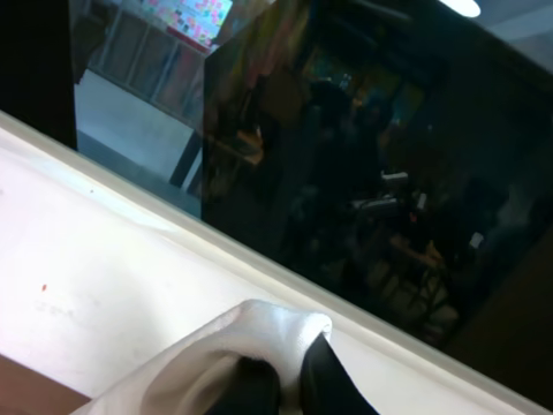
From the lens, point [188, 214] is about 0.58 m away.
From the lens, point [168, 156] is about 0.56 m away.
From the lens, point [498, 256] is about 0.55 m away.
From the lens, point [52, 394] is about 0.64 m away.
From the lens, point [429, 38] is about 0.46 m away.
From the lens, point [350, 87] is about 0.49 m away.
